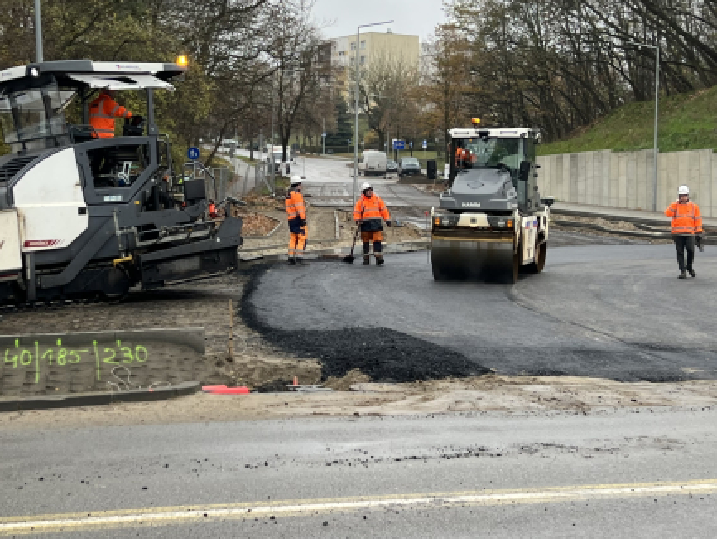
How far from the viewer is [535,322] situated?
48.9ft

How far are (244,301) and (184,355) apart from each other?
18.2 ft

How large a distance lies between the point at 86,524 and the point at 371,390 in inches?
196

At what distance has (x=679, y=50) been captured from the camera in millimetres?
55469

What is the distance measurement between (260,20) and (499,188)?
18.8 m

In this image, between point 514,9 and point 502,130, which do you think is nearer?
point 502,130

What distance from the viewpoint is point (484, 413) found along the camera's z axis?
30.1ft

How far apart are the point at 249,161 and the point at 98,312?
5658 centimetres

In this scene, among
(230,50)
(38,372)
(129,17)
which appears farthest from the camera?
(230,50)

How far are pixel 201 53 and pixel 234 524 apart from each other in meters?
29.9

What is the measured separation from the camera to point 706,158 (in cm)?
4390

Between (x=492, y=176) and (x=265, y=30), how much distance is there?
1861 centimetres

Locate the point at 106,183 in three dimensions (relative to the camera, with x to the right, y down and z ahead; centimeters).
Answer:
(-377, -129, 1526)

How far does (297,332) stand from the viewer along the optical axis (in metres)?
13.3

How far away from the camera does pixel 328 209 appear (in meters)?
44.6

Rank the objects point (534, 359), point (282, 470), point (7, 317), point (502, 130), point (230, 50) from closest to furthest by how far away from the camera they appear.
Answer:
point (282, 470) < point (534, 359) < point (7, 317) < point (502, 130) < point (230, 50)

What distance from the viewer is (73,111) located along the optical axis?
51.6ft

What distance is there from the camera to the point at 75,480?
251 inches

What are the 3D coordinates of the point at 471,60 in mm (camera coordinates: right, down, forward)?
(7373, -13786, 69086)

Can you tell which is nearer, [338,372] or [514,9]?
[338,372]

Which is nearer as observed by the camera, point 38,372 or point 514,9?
point 38,372

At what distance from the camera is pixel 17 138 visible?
15.7 metres

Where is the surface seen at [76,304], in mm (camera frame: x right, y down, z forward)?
(-4264, 532, 15474)
